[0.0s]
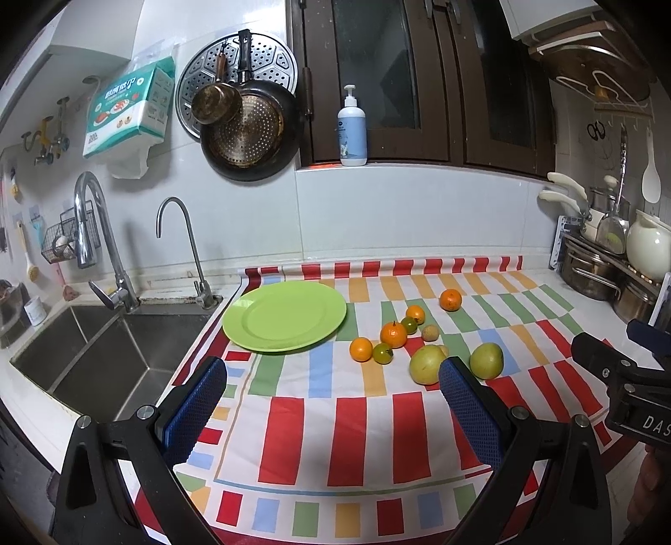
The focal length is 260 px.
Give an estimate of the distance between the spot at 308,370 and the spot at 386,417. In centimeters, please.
Between the spot at 308,370 and the spot at 386,417, the distance is 12.7 centimeters.
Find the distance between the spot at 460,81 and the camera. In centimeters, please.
The camera sees the spot at 460,81 at a depth of 44.4 centimeters.
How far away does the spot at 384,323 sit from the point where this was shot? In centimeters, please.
The spot at 384,323 lies at roughly 42.7 centimeters from the camera.
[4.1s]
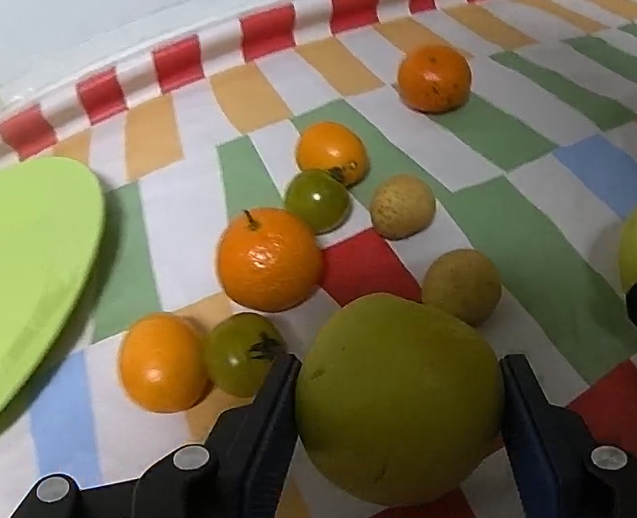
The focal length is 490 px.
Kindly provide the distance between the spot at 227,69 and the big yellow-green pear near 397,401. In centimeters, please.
Between the spot at 227,69 and the big yellow-green pear near 397,401, the distance is 33.9 centimeters.
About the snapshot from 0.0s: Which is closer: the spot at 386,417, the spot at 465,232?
Of the spot at 386,417 and the spot at 465,232, the one in front from the camera's view is the spot at 386,417.
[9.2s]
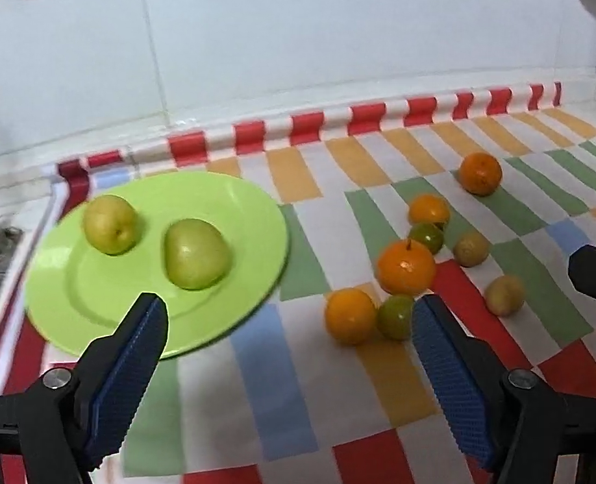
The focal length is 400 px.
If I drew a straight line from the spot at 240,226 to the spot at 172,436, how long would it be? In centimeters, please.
The spot at 172,436 lies at a distance from the spot at 240,226 of about 18.0 centimeters.
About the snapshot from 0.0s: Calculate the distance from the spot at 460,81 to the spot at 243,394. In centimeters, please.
The Euclidean distance from the spot at 460,81 to the spot at 243,394 measures 81.1 centimeters.
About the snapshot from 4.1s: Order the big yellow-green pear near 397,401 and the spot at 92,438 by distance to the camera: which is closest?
Of the two, the big yellow-green pear near 397,401 and the spot at 92,438, the one nearest the camera is the big yellow-green pear near 397,401.
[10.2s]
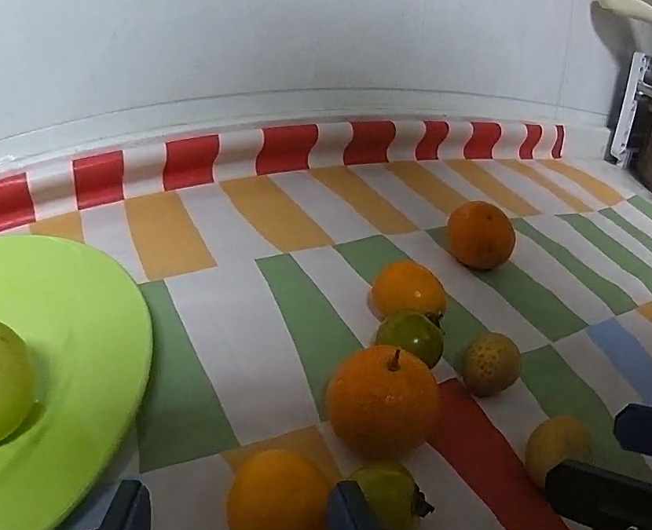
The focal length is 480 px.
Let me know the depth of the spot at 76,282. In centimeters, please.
The distance from the camera to the spot at 76,282 comes out to 21.1 centimeters.
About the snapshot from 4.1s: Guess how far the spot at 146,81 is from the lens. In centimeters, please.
The camera sees the spot at 146,81 at a depth of 34.6 centimeters.
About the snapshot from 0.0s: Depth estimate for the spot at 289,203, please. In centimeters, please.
The camera sees the spot at 289,203 at a depth of 53.9 centimeters.
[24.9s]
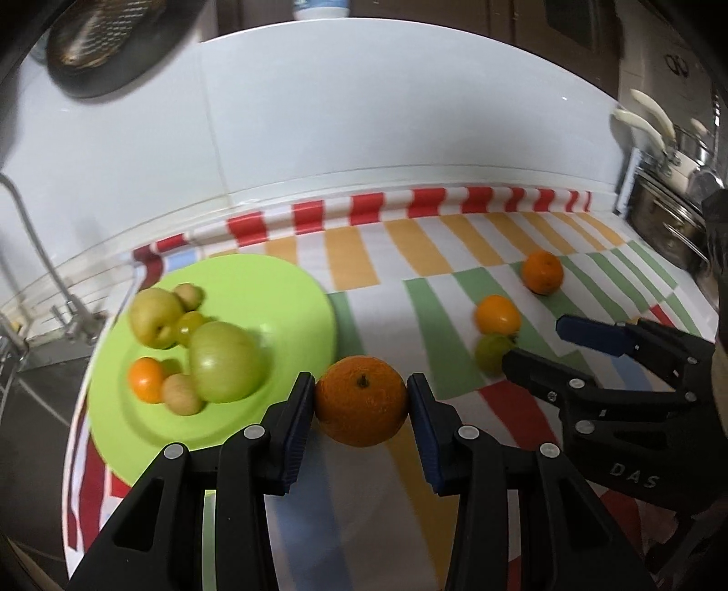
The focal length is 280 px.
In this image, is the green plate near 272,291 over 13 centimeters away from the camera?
Yes.
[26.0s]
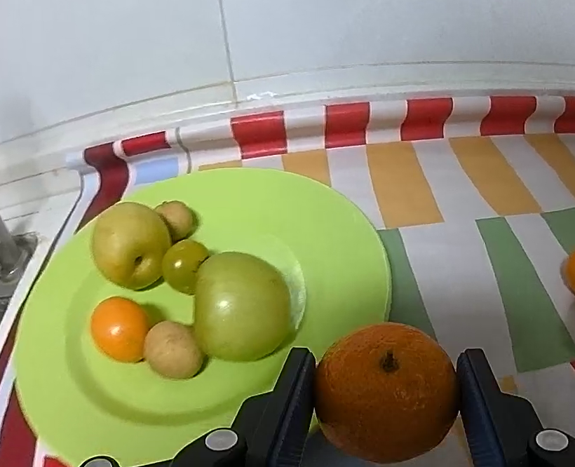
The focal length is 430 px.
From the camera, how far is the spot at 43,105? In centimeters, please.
In this image, the depth of the spot at 43,105 is roughly 34.1 centimeters.
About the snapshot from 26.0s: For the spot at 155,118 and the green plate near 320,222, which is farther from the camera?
Of the spot at 155,118 and the green plate near 320,222, the one farther from the camera is the spot at 155,118.
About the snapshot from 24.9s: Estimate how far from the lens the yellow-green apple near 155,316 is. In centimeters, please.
The yellow-green apple near 155,316 sits 16.8 centimeters from the camera.
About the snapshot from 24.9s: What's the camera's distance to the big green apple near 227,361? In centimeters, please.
The camera is separated from the big green apple near 227,361 by 13.9 centimeters.
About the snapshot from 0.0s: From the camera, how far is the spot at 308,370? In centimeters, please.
The spot at 308,370 lies at roughly 33.9 centimeters from the camera.
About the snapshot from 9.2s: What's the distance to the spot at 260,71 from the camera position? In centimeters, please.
The spot at 260,71 sits 41.0 centimeters from the camera.
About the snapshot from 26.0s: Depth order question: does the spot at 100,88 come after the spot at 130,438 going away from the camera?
Yes.
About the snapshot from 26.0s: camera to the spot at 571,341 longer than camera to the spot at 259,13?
No.
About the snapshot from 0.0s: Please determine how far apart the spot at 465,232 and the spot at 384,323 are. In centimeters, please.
The vector from the spot at 465,232 to the spot at 384,323 has a length of 33.1 centimeters.
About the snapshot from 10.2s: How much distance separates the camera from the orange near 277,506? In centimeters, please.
The camera sees the orange near 277,506 at a depth of 11.7 centimeters.
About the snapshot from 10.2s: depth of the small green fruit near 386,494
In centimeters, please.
The estimated depth of the small green fruit near 386,494 from the camera is 12.5 centimeters.
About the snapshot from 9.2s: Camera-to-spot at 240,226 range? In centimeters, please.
The spot at 240,226 appears at a camera distance of 32.7 centimeters.
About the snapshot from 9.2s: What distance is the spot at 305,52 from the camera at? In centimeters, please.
Seen from the camera, the spot at 305,52 lies at a depth of 40.9 centimeters.
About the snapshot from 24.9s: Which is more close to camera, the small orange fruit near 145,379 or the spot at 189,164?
The nearer to the camera, of the small orange fruit near 145,379 and the spot at 189,164, is the small orange fruit near 145,379.
